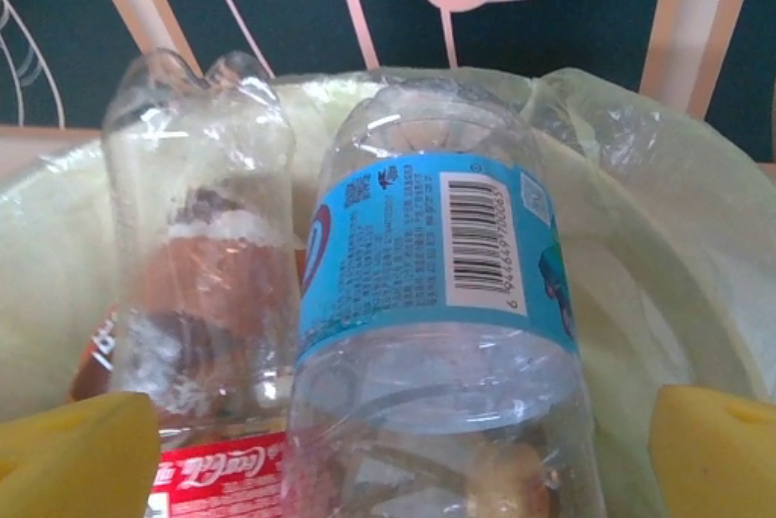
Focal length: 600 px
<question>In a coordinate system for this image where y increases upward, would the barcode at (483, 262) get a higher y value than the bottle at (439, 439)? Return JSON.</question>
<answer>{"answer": "yes"}</answer>
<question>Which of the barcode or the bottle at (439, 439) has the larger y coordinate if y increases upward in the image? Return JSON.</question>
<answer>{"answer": "the barcode"}</answer>
